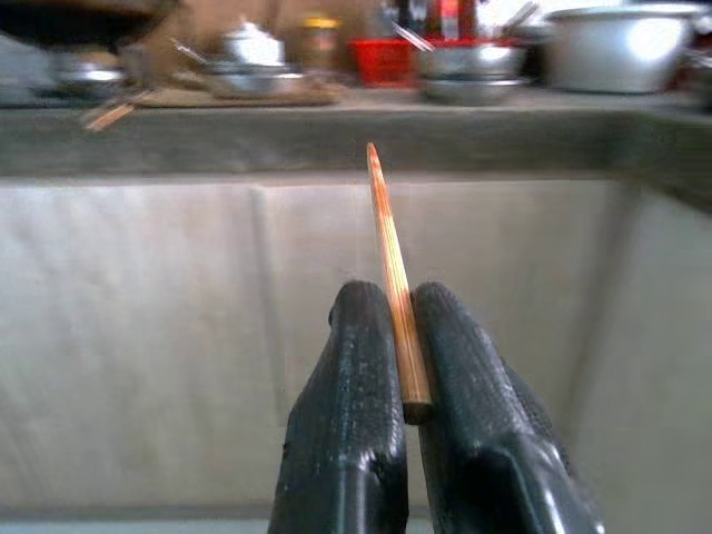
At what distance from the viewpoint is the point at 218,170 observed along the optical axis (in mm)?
574

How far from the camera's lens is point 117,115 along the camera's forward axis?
0.540 meters

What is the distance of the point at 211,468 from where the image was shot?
2.821 feet

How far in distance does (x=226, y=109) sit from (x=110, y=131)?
14.6cm

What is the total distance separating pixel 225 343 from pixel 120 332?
16.1 cm

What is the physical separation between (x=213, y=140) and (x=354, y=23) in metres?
0.592

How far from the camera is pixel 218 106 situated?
54.4cm

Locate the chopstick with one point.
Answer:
(389, 268)

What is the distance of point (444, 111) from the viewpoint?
53.6cm

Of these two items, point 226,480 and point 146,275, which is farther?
point 226,480

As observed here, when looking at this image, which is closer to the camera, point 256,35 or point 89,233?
point 89,233

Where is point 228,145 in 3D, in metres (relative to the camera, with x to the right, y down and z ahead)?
(-0.154, -0.146, 0.558)

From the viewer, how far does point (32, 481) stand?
88.9cm

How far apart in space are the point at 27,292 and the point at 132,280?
16.4 cm

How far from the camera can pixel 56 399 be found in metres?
0.780

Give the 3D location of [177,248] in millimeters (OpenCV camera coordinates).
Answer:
(-244, -21, 628)

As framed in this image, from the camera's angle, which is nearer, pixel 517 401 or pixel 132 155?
pixel 517 401

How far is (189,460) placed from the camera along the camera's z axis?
0.849 meters
